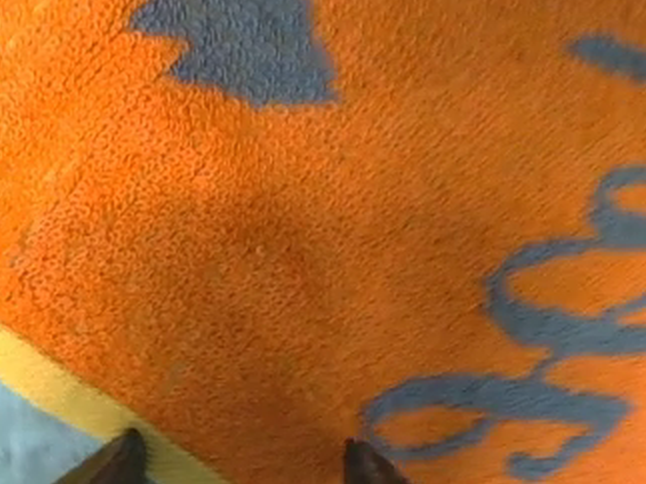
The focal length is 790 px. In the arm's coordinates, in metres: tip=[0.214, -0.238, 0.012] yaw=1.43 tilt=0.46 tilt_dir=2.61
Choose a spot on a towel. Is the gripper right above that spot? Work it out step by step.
Towel: at (335, 177)
Going straight down, the gripper lands at: (238, 447)
Gap right in the picture ≈ 0.017 m
Gap up in the picture ≈ 0.052 m
Picture right, in the arm's axes = (cos(yaw), sin(yaw)) = (cos(1.43), sin(1.43)) = (0.140, 0.990)
Picture up, in the arm's axes = (-sin(yaw), cos(yaw)) = (-0.990, 0.140)
Move = gap right · picture right + gap up · picture up = 0.017 · (0.140, 0.990) + 0.052 · (-0.990, 0.140) = (-0.049, 0.024) m
Goal = tip + move = (0.214, -0.238) + (-0.049, 0.024) = (0.165, -0.214) m
Length of the move = √((-0.049)² + 0.024²) = 0.055 m
Lined up (within 0.02 m)? 0.055 ≥ 0.02, so no
